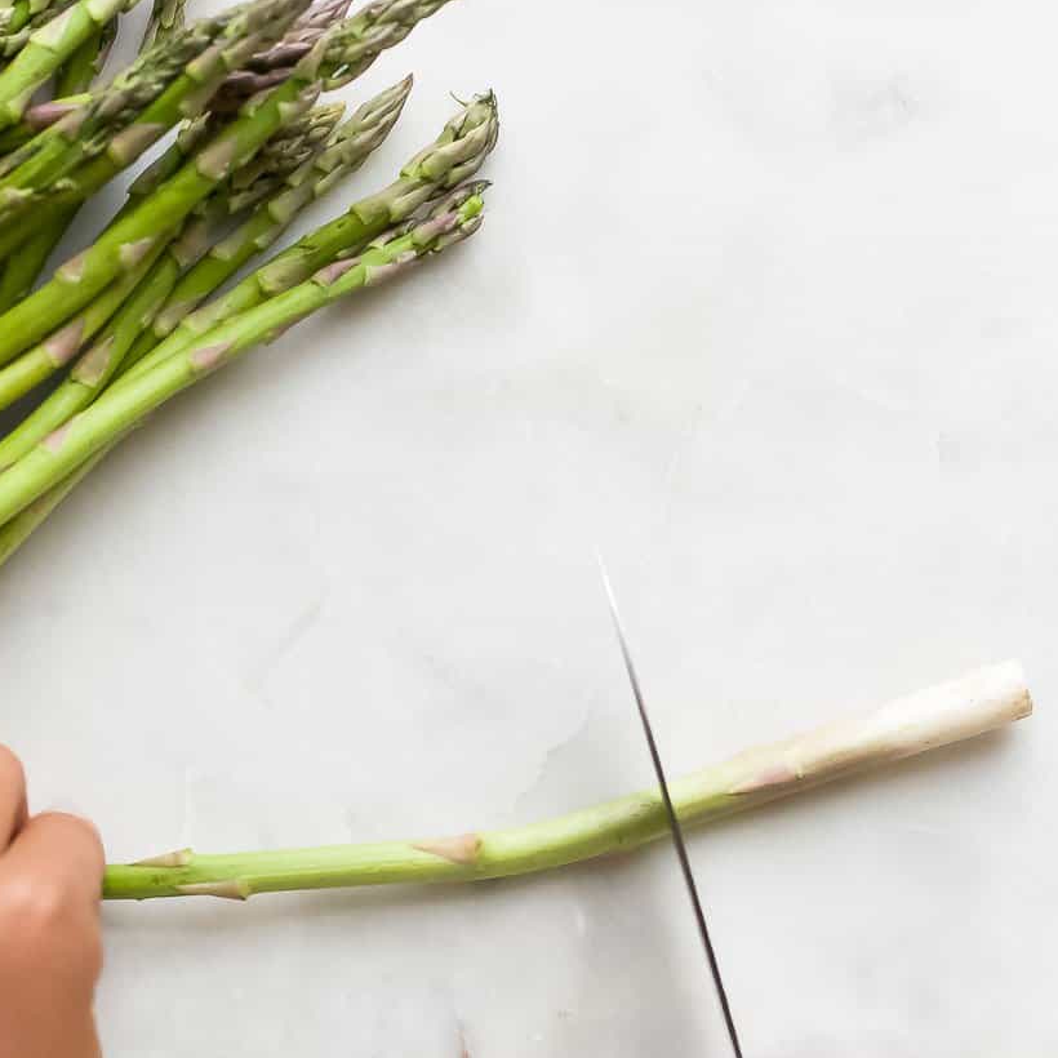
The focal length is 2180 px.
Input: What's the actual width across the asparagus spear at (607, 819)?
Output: 0.010 metres
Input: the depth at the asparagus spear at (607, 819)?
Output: 0.447 metres
